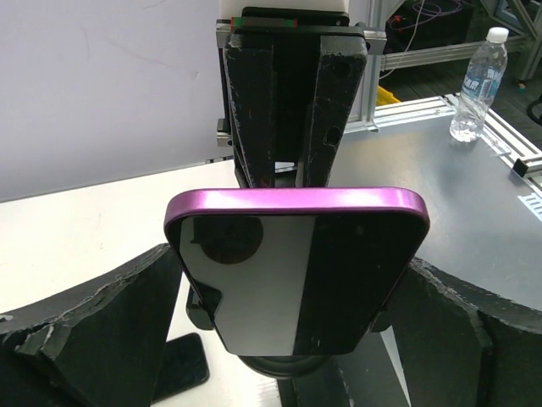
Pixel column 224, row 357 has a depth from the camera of 0.492 metres.
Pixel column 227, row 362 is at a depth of 0.488 metres.
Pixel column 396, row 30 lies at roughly 2.174 metres from the camera.
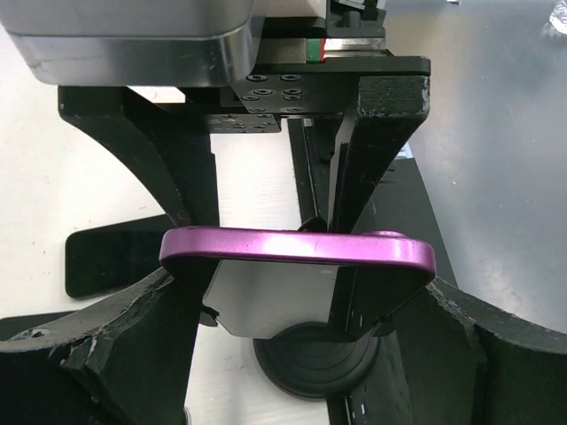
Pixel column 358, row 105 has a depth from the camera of 0.113 metres.
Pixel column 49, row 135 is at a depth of 0.471 metres.
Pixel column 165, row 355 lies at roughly 0.105 metres from the camera.
